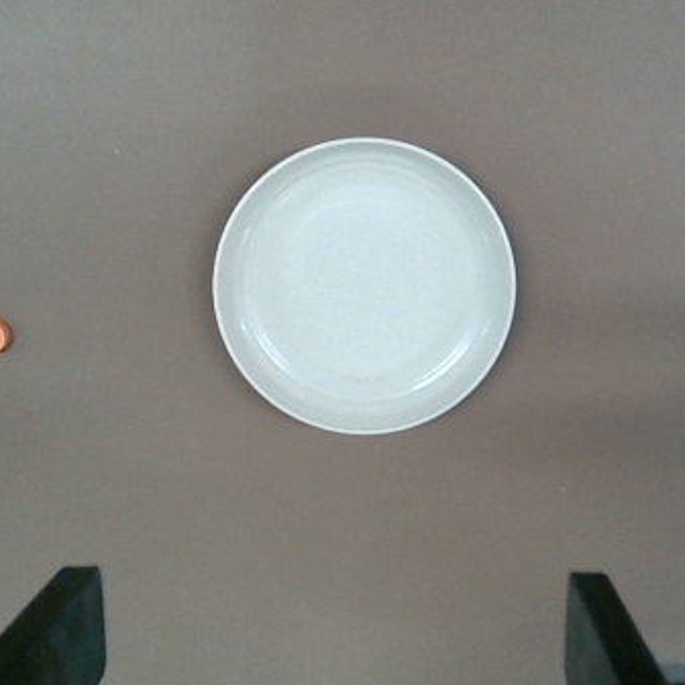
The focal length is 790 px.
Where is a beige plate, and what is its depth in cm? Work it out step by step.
Pixel: (365, 286)
Edge pixels: (213, 287), (516, 287)
Span in the image = 516 - 213 = 303 px
Real span ≈ 19.9 cm
Distance = focal length * real span / span in the image = 790 * 19.9 / 303 = 51.9 cm
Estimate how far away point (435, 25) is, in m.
0.51
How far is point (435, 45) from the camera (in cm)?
50.9
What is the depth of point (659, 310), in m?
0.55
